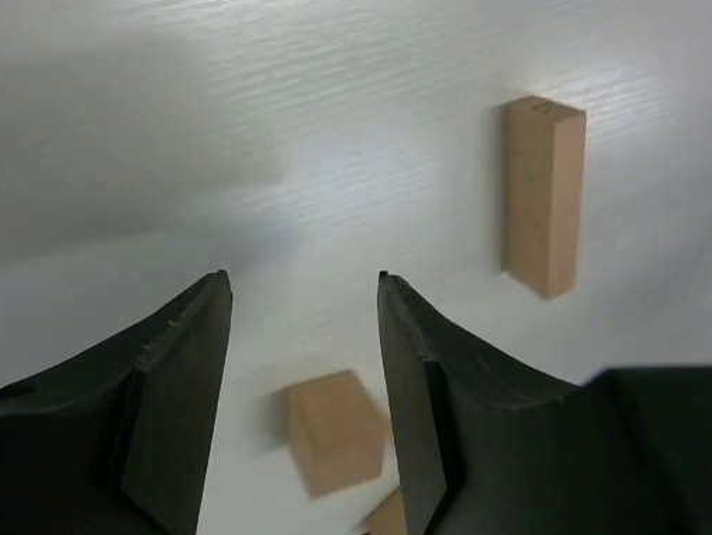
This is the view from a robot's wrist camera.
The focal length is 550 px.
Sharing only one half of the picture, left or right, which half would mostly show the bar?
Right.
A point further along the ray from the bar past the pale cube located at column 335, row 431 lies on which side of the pale cube located at column 335, row 431, right or left?
Left.
A horizontal line sweeps up the photo from the bottom edge. Which of the pale cube located at column 335, row 431 or the bar does it touch first?
The pale cube.
